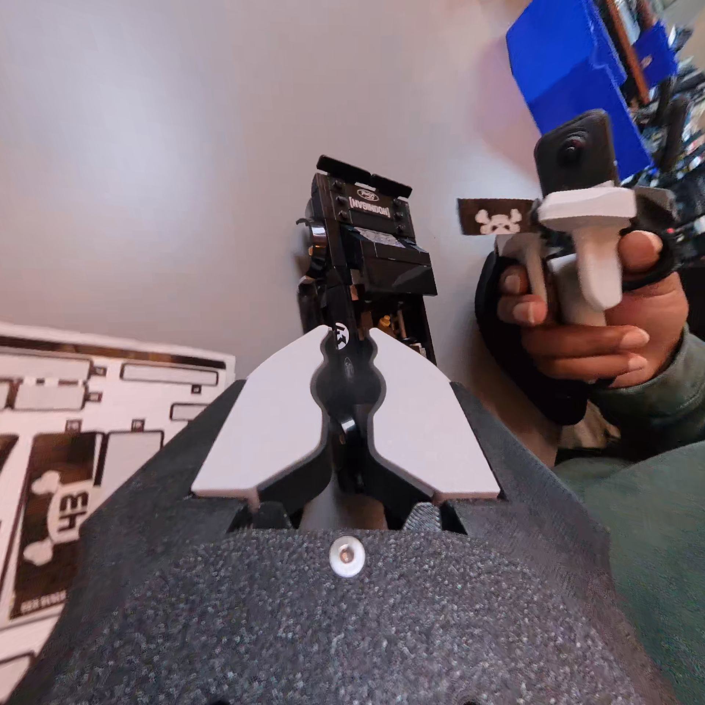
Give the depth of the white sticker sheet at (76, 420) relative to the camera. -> around 3.7 inches
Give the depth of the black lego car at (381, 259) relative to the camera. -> around 5.4 inches
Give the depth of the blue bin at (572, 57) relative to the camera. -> around 16.1 inches
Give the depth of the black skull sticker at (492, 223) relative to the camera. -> around 4.7 inches
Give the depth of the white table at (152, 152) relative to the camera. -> around 5.1 inches
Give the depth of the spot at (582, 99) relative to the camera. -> around 17.4 inches
